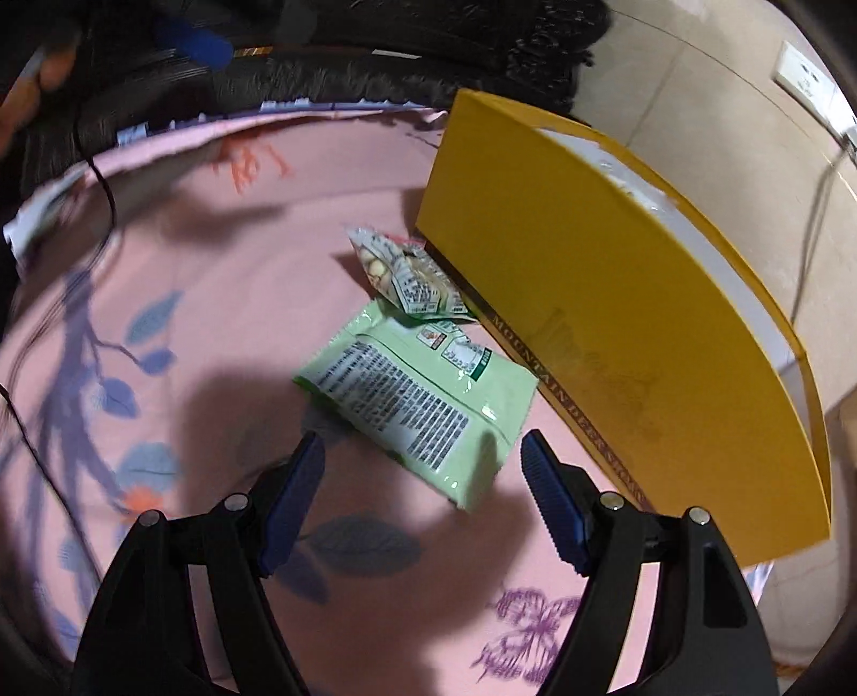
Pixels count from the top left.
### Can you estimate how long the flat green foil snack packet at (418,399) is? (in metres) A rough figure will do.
Estimated 0.11 m.

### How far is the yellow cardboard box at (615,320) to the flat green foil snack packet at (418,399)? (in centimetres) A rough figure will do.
About 10 cm.

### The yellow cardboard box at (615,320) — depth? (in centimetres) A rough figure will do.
13 cm.

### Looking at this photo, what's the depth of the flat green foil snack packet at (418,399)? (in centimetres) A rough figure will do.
Close to 15 cm.

